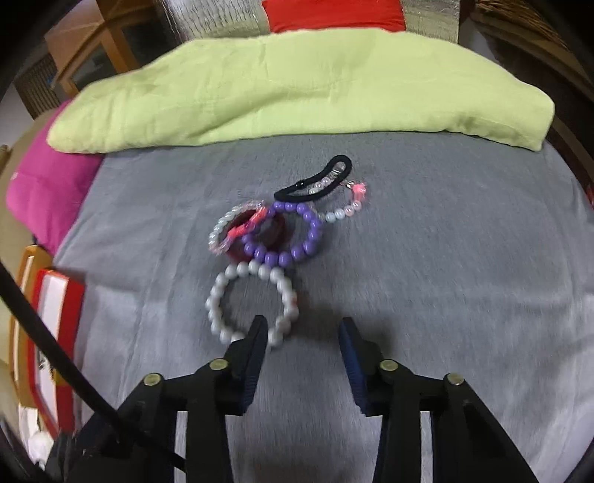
far object the spot at pixel (197, 401) vs the spot at pixel (334, 234) = The spot at pixel (334, 234).
depth reading for the spot at pixel (131, 128) = 0.216 meters.
camera range to the spot at pixel (140, 309) = 0.170 meters.
distance from camera to the spot at pixel (146, 383) = 0.061 meters.
the spot at pixel (161, 371) depth = 0.142 meters.
